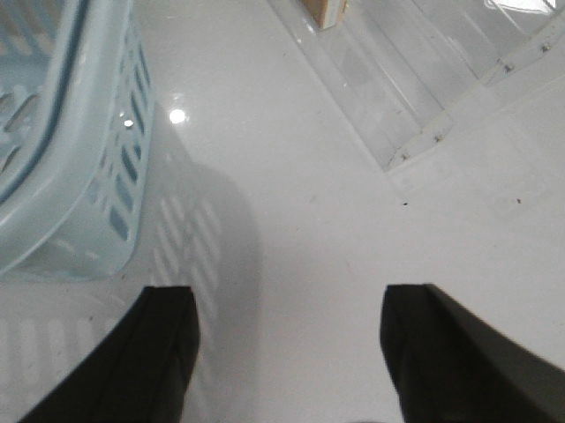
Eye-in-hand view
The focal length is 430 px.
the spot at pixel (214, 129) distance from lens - 0.359 m
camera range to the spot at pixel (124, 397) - 0.075 m
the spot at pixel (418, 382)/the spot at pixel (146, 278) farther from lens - the spot at pixel (146, 278)
